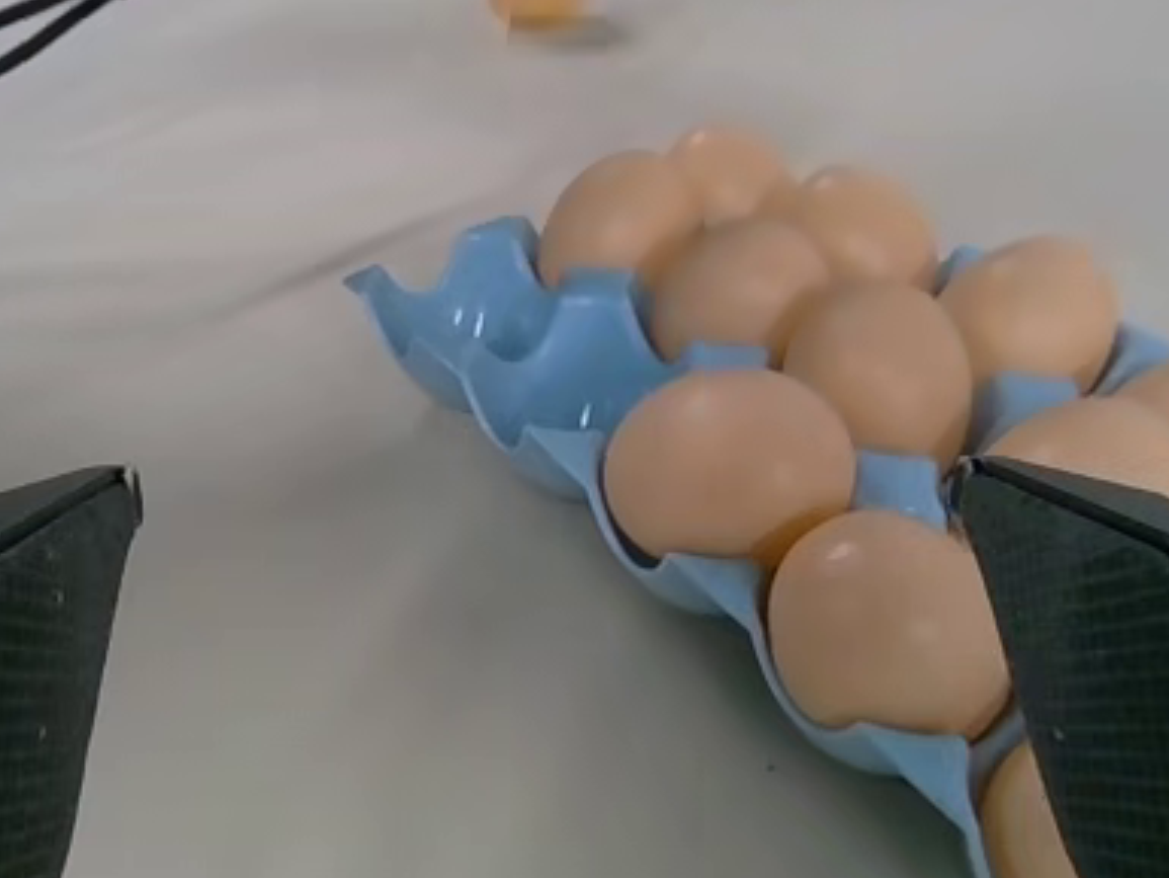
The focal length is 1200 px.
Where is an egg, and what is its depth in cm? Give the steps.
Location: (730, 466)
Edges: (605, 469), (854, 469)
Apparent size = 854 - 605 = 249 px
Real size ≈ 4.6 cm
Distance from the camera = focal length * real size / apparent size = 1200 * 4.6 / 249 = 22.2 cm
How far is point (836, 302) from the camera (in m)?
0.260
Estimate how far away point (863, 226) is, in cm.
29.0
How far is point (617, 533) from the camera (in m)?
0.236
